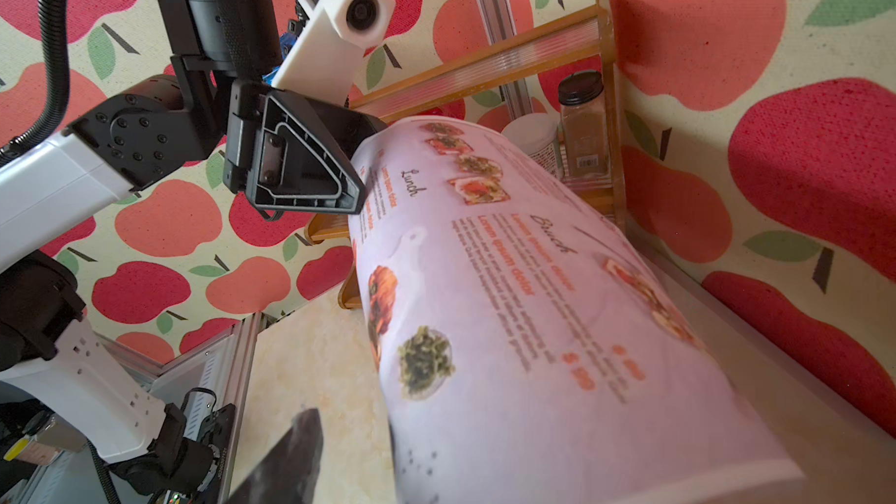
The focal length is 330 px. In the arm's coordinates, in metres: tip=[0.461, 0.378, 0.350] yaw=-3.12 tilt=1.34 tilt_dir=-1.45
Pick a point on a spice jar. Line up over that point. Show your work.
Spice jar: pixel (580, 87)
Going straight down, the gripper lands at: (429, 428)
Gap right in the picture: about 0.140 m
Gap up in the picture: about 0.319 m
Picture right, in the arm's axes = (cos(yaw), sin(yaw)) = (cos(-3.12), sin(-3.12)) = (-1.000, -0.022)
Picture up, in the arm's axes = (-sin(yaw), cos(yaw)) = (0.022, -1.000)
Move = gap right * picture right + gap up * picture up = 0.140 * (-1.000, -0.022) + 0.319 * (0.022, -1.000) = (-0.133, -0.322) m
New position = tip + move = (0.461, 0.378) + (-0.133, -0.322) = (0.328, 0.056) m
Distance to move = sqrt((-0.133)^2 + (-0.322)^2) = 0.348 m
Lined up already (within 0.02 m)? 0.348 >= 0.02, so no
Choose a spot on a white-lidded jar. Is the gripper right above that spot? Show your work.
White-lidded jar: pixel (531, 130)
Going straight down, the gripper lands at: (429, 428)
Gap right in the picture: about 0.086 m
Gap up in the picture: about 0.333 m
Picture right, in the arm's axes = (cos(yaw), sin(yaw)) = (cos(-3.12), sin(-3.12)) = (-1.000, -0.022)
Picture up, in the arm's axes = (-sin(yaw), cos(yaw)) = (0.022, -1.000)
Move = gap right * picture right + gap up * picture up = 0.086 * (-1.000, -0.022) + 0.333 * (0.022, -1.000) = (-0.079, -0.335) m
New position = tip + move = (0.461, 0.378) + (-0.079, -0.335) = (0.382, 0.043) m
Distance to move = sqrt((-0.079)^2 + (-0.335)^2) = 0.344 m
Lined up (within 0.02 m)? 0.344 >= 0.02, so no
